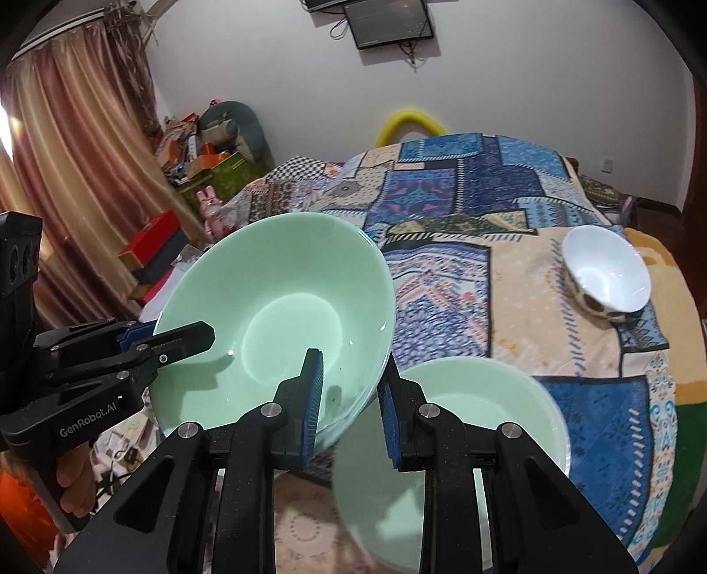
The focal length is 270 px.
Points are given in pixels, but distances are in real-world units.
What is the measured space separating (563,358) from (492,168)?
20.58 inches

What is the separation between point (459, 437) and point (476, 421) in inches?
6.72

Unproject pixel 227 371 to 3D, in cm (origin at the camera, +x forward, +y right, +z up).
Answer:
(16.0, -7.5, -5.0)

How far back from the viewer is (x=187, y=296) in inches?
6.28

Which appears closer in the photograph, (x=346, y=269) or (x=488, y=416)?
(x=346, y=269)

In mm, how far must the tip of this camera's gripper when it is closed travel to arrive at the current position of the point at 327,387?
19

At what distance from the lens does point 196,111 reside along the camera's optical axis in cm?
144.7

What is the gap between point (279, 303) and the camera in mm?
177

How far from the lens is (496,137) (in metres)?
0.608

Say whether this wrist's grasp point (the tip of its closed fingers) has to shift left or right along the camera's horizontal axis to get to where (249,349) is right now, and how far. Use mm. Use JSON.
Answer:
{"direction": "left", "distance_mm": 64}

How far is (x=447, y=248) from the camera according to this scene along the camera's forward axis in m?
0.348

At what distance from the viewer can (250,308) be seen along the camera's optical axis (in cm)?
17.9

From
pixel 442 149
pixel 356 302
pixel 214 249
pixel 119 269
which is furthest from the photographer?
pixel 119 269

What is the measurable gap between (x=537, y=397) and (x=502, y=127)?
1513 millimetres

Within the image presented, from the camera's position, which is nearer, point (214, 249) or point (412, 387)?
point (412, 387)

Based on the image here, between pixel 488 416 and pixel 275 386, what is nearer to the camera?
pixel 275 386

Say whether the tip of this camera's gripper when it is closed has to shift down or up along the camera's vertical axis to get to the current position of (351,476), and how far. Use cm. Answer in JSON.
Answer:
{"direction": "down", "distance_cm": 11.3}

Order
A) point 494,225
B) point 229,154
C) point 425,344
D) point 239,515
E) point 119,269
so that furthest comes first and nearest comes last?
1. point 229,154
2. point 119,269
3. point 494,225
4. point 425,344
5. point 239,515

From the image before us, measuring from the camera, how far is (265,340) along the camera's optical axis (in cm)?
16.9

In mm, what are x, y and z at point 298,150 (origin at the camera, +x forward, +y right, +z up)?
(1569, -301, 922)

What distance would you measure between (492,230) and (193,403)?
1.586 feet

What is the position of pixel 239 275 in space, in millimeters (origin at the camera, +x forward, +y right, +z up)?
(174, -71, 12)

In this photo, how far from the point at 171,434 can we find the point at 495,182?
26.13 inches

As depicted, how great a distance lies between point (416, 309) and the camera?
0.304 metres

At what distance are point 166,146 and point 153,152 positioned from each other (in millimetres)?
159

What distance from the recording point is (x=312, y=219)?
0.156m

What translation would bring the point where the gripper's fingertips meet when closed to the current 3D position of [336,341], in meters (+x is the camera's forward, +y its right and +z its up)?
(0.020, -0.006, 0.010)
